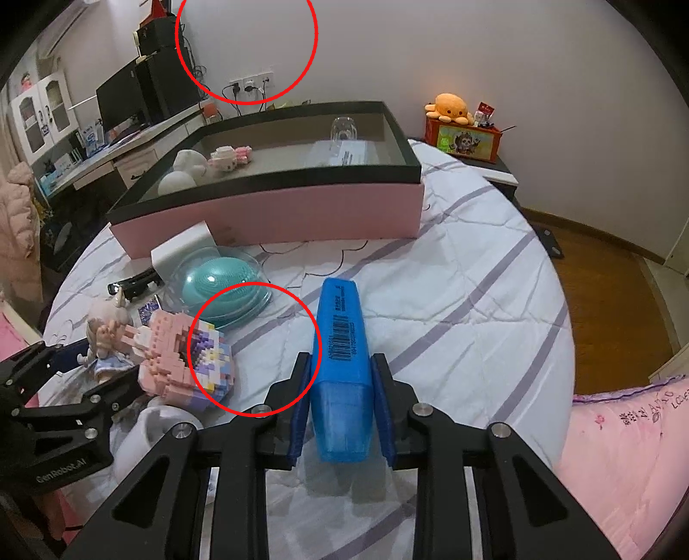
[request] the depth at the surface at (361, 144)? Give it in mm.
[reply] 226 mm
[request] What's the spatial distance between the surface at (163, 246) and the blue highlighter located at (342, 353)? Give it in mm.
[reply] 151 mm
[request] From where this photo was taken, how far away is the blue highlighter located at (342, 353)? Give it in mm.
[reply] 114 mm
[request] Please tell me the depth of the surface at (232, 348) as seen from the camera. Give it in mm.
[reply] 144 mm
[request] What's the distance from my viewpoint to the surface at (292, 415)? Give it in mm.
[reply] 76 mm
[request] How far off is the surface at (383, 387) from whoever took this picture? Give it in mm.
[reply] 93 mm
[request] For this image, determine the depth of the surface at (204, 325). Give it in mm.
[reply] 132 mm
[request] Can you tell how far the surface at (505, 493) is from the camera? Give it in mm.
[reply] 40 mm
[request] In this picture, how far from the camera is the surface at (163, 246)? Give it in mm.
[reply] 160 mm
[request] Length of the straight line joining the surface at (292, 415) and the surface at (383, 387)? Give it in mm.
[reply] 35 mm
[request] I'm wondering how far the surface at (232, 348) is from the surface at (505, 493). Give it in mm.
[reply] 147 mm
